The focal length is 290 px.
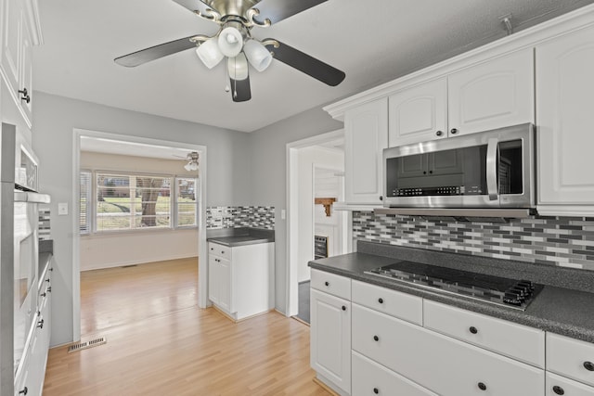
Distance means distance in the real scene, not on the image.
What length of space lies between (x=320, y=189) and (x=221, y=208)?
6.36 ft

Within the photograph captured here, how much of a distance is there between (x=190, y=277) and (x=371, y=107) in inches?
173

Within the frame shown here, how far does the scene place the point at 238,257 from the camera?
3.33 metres

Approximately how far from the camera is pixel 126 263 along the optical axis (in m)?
6.01

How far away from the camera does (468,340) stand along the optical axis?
54.1 inches

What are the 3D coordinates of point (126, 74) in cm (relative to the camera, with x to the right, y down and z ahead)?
(-136, -99, 232)

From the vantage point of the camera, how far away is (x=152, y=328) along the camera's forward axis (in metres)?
3.09

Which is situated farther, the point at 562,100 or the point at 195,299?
the point at 195,299

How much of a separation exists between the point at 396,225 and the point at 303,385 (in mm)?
1407

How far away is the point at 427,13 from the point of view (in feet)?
5.29

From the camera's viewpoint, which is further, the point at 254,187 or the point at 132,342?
the point at 254,187

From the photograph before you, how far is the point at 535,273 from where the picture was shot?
5.40ft

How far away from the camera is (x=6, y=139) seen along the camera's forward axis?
0.80 m

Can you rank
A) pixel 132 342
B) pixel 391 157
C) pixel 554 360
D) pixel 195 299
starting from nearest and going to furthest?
pixel 554 360 → pixel 391 157 → pixel 132 342 → pixel 195 299

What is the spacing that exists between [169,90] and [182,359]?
238cm

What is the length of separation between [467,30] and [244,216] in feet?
10.5

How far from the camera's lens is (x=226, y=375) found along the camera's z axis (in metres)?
2.30

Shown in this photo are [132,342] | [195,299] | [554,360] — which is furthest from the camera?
[195,299]

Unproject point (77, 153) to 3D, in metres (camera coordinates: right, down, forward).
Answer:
(-2.17, -0.44, 2.87)

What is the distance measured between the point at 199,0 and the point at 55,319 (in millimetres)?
3125

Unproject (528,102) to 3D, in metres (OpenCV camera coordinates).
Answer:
(1.13, -0.47, 1.42)

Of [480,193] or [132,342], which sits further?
[132,342]

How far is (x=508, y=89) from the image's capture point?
148cm
